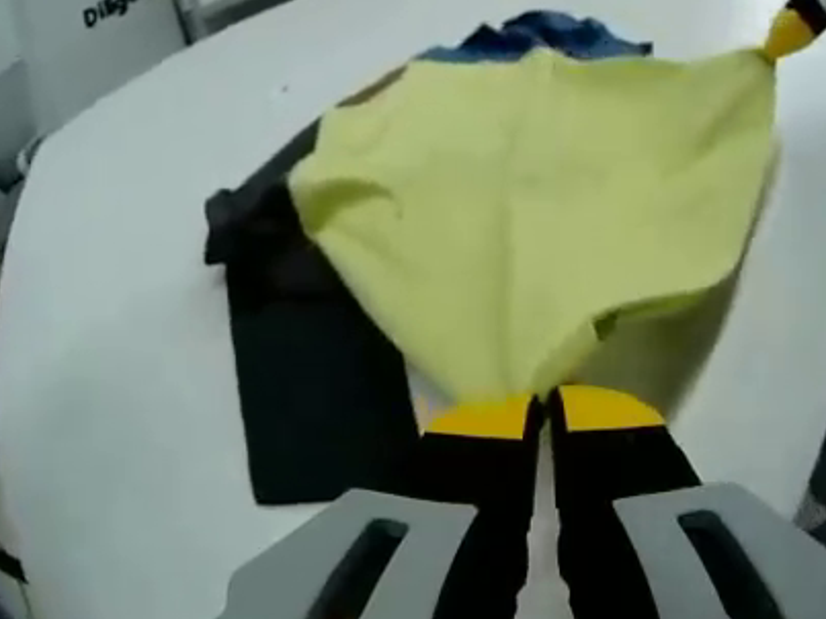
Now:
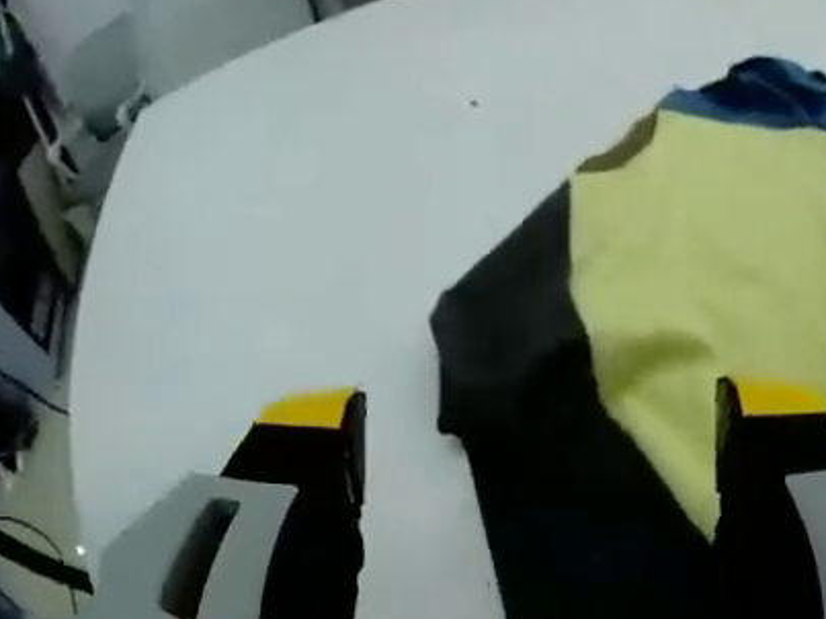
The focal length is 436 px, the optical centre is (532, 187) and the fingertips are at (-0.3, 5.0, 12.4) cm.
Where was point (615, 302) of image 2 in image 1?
[315, 169]
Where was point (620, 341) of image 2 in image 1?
[307, 190]
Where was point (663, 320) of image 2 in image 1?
[339, 173]
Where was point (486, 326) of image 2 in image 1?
[243, 204]
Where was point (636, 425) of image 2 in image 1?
[326, 245]
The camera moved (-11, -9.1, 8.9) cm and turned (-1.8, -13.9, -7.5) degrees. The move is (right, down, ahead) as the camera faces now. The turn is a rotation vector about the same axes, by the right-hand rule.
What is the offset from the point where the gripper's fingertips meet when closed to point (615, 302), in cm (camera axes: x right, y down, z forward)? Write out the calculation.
Same point in image 1: (315, 169)
Lens distortion: too large to triangulate
Estimated depth: about 20.3 cm
Right of the camera: about 4.0 cm
Down from the camera: about 5.6 cm
Offset = (right, down, depth) - fingertips = (4.0, 5.6, 20.3) - (-0.3, 5.0, 12.4) = (4.3, 0.6, 7.9) cm
Between the fingers? no
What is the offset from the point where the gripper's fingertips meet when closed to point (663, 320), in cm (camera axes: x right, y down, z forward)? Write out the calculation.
Same point in image 1: (339, 173)
Lens distortion: too large to triangulate
Estimated depth: about 19.8 cm
Right of the camera: about 6.3 cm
Down from the camera: about 6.5 cm
Offset = (right, down, depth) - fingertips = (6.3, 6.5, 19.8) - (-0.3, 5.0, 12.4) = (6.6, 1.5, 7.4) cm
Between the fingers? no
